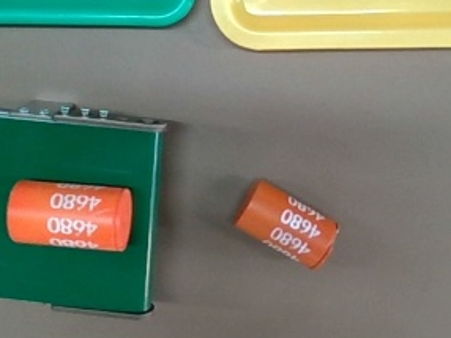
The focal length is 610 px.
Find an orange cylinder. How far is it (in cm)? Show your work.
Position in the image: (62, 215)
Opposite edges: (7, 210), (131, 220)
Span in pixels = √((131 - 7)² + (220 - 210)²) = 124 px
Real span ≈ 9.0 cm
Distance from the camera = focal length · real span / span in pixels = 610 · 9.0 / 124 = 44.3 cm
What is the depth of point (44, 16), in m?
0.472
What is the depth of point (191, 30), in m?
0.491
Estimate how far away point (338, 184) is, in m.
0.527
